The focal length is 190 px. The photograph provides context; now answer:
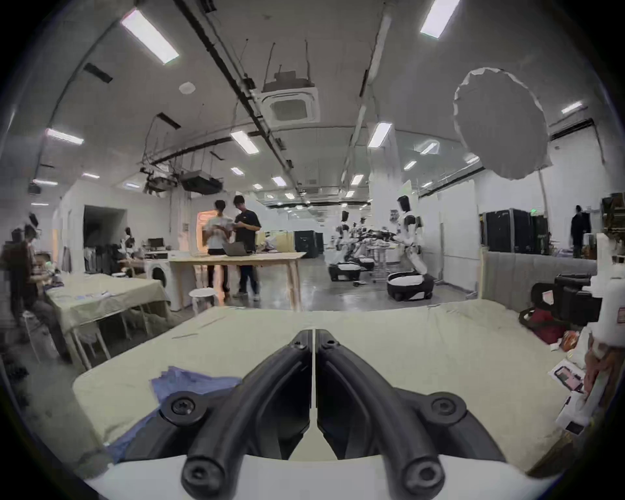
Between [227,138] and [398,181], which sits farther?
[398,181]

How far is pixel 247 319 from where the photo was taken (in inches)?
39.47

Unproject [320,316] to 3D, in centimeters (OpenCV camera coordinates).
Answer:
(4.5, 39.2, 105.5)

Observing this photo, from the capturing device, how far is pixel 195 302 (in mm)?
1466

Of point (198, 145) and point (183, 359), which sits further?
point (198, 145)

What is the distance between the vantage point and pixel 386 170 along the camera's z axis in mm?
5637

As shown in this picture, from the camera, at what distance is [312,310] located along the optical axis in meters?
2.50

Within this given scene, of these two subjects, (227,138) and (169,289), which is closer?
(169,289)

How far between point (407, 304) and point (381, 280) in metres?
1.43

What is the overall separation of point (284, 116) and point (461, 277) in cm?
422.5

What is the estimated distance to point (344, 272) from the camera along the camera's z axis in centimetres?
381.0

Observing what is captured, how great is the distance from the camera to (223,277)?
2.94 meters

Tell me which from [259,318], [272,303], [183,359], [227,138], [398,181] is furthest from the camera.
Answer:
[398,181]

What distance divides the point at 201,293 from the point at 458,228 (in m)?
3.71

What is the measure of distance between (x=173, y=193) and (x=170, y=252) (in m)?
5.92

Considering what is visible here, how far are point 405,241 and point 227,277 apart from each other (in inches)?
114.54

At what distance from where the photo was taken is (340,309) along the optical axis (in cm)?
243.4

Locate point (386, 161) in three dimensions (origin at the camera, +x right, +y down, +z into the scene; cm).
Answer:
(254.2, -307.4, 559.9)

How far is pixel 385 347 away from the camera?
668 millimetres

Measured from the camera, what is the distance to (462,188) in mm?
2231

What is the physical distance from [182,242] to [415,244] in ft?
25.58

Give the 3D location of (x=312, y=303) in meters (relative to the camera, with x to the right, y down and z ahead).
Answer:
(-0.003, 0.805, 2.726)

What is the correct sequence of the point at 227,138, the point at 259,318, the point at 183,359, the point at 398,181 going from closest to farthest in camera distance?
the point at 183,359 → the point at 259,318 → the point at 227,138 → the point at 398,181
